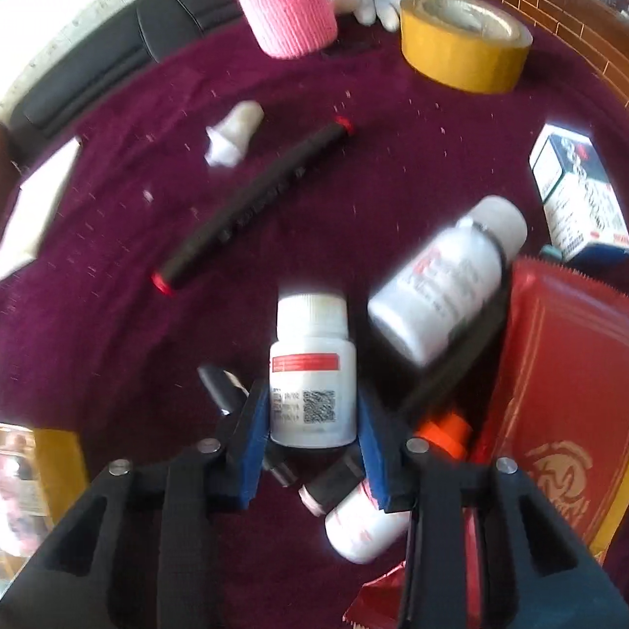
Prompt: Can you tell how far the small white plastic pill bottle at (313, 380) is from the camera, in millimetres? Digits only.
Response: 102

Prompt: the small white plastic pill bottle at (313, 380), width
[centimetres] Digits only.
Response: 3

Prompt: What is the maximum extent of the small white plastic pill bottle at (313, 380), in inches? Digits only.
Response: 2

